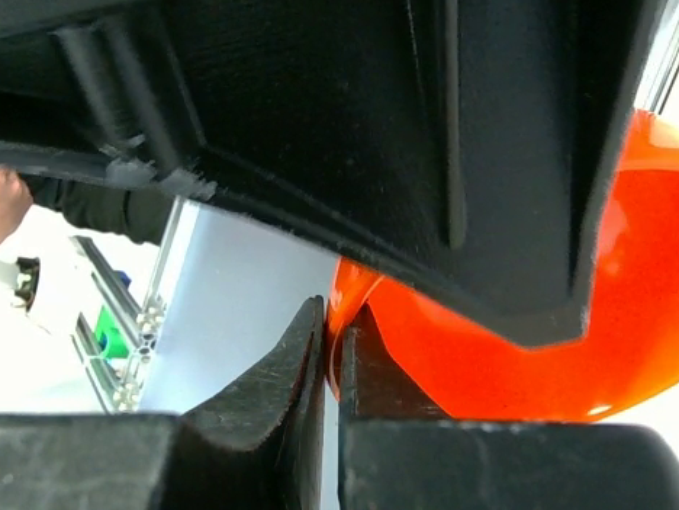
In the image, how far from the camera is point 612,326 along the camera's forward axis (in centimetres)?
17.8

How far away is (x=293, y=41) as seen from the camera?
67 millimetres

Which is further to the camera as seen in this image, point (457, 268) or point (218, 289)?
point (218, 289)

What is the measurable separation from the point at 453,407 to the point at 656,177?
0.295 ft

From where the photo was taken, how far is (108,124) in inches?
2.48

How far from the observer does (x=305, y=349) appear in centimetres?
10.8

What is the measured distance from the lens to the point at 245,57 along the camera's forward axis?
2.65 inches

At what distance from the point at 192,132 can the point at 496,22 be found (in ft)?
0.13

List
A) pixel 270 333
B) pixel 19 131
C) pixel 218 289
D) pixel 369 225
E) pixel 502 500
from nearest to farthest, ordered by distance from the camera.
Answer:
pixel 502 500
pixel 19 131
pixel 369 225
pixel 270 333
pixel 218 289

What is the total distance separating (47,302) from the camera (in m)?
0.96

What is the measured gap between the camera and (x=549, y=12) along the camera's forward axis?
2.71 inches

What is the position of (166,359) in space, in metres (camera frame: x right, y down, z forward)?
(-0.220, 0.132, 0.733)

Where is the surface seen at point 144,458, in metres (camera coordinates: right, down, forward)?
(-0.011, 0.012, 0.033)

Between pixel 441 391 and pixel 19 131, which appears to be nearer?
pixel 19 131

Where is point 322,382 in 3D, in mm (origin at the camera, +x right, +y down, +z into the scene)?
(-3, 21, 92)

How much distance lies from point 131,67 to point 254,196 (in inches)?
0.83

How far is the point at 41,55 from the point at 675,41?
0.34m

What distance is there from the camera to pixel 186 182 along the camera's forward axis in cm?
6.9

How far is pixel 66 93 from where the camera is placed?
67 mm

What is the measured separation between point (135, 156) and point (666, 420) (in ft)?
0.99

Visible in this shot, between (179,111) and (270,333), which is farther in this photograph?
(270,333)

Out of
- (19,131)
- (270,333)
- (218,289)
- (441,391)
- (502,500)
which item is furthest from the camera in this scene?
(218,289)
